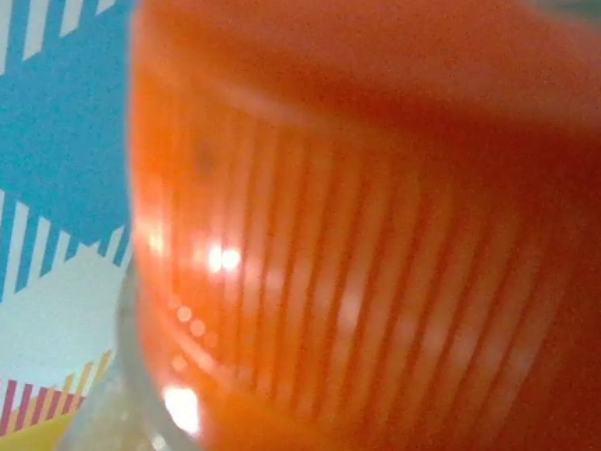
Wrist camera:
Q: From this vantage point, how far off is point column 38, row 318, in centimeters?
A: ~24cm.
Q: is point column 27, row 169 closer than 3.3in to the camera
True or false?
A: False.
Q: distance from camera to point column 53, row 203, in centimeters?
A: ~20cm.
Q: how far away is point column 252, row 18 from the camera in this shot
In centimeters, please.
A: ~12cm.
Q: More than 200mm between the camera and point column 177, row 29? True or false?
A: False.
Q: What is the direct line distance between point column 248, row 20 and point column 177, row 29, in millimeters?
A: ~16mm.
